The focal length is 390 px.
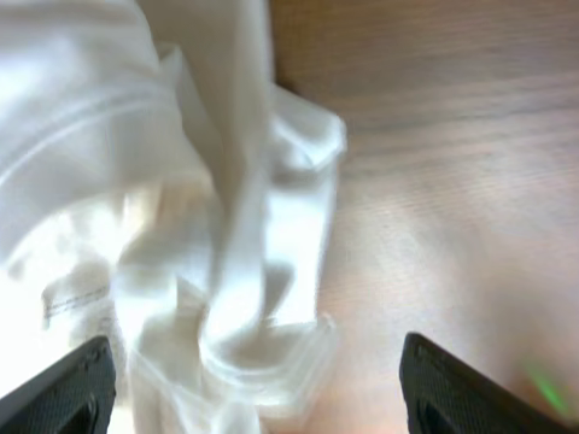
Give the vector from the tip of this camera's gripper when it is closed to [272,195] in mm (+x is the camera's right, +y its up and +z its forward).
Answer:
(0, 43, 78)

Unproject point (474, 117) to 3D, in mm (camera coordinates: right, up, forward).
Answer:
(84, 45, 184)

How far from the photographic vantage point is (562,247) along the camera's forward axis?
0.245 meters

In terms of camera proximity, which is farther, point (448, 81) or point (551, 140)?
point (551, 140)

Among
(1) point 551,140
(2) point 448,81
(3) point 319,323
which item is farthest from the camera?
(3) point 319,323

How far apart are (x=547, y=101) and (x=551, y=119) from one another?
0.43 inches

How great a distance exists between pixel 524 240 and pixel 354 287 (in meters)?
0.103

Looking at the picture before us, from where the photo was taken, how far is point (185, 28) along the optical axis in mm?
138

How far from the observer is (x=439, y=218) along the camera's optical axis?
21.2 centimetres

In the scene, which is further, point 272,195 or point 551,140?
point 551,140

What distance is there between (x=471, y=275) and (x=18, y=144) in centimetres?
24.0

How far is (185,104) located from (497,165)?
154 mm

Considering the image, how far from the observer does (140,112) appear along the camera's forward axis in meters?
0.140

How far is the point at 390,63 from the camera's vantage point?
162 mm

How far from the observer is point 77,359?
0.250 feet

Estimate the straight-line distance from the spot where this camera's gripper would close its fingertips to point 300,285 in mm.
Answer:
103

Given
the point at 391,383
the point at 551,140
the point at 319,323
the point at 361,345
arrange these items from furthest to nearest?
1. the point at 391,383
2. the point at 361,345
3. the point at 319,323
4. the point at 551,140

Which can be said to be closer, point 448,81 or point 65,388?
point 65,388

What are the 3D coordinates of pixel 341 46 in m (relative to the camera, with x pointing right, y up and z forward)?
(0.020, 0.066, 0.154)

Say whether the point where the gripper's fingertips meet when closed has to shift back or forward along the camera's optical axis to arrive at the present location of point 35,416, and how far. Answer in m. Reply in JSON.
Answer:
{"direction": "back", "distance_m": 0.034}

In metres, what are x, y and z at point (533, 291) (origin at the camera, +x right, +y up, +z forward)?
(0.157, -0.048, 0.262)

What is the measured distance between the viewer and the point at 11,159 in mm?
135

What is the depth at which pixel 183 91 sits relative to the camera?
5.81 inches

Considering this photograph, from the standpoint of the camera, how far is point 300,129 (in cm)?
16.4

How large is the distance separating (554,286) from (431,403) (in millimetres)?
230

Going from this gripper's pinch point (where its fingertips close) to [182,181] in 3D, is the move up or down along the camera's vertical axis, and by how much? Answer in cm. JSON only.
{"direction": "up", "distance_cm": 4.8}

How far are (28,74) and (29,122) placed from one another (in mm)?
16
